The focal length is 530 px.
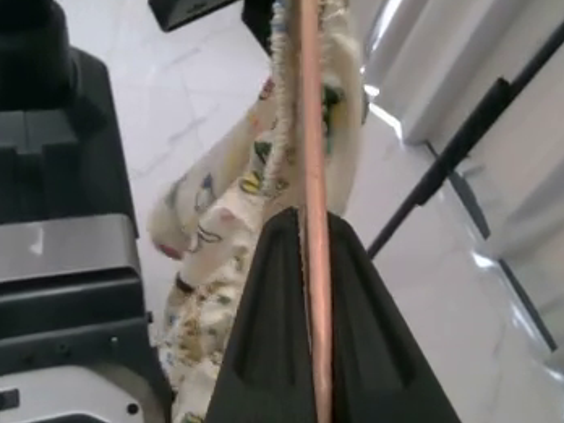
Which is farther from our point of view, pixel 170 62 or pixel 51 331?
pixel 170 62

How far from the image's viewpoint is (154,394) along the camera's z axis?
1.166 ft

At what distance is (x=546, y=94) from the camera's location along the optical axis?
1.621 metres

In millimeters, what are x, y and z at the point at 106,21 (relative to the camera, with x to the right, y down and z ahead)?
(-621, -667, 1849)

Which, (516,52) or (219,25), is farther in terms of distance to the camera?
(219,25)

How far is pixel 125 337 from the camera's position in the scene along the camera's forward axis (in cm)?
37.9

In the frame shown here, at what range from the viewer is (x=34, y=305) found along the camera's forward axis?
1.183 ft

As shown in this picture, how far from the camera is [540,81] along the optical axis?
1634mm

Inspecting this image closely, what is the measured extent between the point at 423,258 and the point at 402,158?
0.443 metres

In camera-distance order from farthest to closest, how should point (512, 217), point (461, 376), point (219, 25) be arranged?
point (219, 25), point (512, 217), point (461, 376)

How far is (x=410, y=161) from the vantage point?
1.940 meters

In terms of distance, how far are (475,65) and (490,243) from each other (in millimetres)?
604

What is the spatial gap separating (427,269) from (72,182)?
1364 mm

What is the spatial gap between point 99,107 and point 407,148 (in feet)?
5.381

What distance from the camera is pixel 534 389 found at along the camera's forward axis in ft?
4.771

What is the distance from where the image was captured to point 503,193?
5.755 feet

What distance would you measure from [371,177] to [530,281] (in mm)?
595

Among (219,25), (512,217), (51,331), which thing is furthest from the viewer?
(219,25)

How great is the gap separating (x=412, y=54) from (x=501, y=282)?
2.888 ft

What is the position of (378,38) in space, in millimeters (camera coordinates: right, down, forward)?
(372, -673, 2093)

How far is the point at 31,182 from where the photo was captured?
412mm

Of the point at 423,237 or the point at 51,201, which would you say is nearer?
the point at 51,201

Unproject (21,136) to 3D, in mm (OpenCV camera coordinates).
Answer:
(-219, -63, 433)
